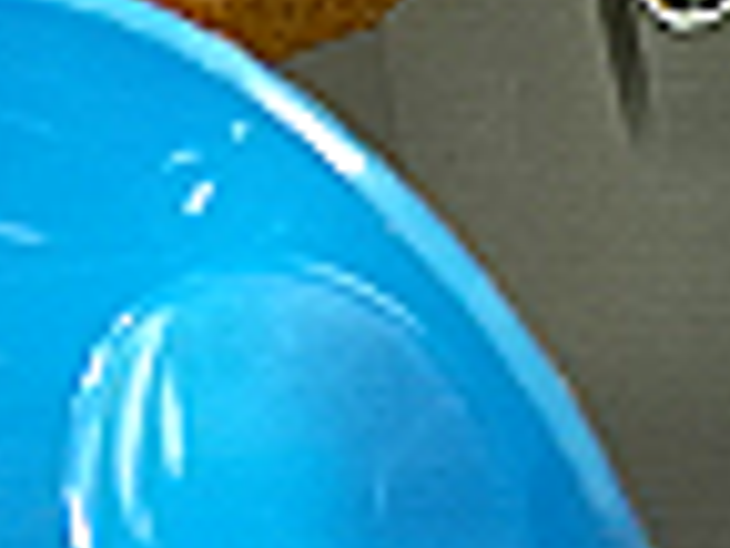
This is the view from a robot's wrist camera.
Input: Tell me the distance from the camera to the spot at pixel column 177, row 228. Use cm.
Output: About 16.5 centimeters
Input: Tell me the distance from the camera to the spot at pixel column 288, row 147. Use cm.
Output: About 13.8 centimeters
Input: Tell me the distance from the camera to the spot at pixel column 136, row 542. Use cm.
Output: About 18.6 centimeters
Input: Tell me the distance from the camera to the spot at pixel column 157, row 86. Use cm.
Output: About 13.4 centimeters
